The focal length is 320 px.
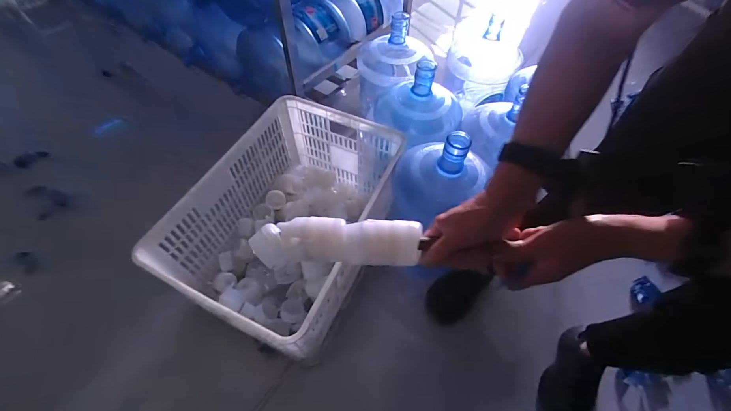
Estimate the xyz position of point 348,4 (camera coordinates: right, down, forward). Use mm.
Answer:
(-65, -763, 1195)

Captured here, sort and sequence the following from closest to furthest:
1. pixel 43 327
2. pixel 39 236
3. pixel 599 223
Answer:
pixel 599 223 → pixel 43 327 → pixel 39 236

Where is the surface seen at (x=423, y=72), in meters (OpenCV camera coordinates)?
(0.153, -0.351, 0.833)

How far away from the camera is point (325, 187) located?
110.7 cm

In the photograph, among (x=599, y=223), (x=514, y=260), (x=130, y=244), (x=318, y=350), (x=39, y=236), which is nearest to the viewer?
(x=599, y=223)

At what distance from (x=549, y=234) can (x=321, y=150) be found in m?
0.824

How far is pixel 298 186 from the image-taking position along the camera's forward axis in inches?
41.60

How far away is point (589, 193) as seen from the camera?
0.594 m

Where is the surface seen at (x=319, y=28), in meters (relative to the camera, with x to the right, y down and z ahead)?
(-0.162, -0.615, 1.100)

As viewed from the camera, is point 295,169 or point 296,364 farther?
point 295,169

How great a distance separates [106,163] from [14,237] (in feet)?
1.322

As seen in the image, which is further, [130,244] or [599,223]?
[130,244]

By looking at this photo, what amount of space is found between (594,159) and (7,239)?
5.472 feet

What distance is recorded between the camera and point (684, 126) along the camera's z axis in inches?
20.00

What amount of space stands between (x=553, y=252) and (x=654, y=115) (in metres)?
0.375

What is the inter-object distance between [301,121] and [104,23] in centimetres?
126.5

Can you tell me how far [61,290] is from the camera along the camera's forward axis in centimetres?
100.9

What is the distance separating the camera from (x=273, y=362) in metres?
0.865

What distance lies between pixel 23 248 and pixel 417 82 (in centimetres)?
138.0

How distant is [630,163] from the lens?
55.7 cm

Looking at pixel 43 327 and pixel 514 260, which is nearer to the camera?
pixel 514 260

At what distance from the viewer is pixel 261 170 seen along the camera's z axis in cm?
95.9

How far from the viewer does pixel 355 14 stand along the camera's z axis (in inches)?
47.51
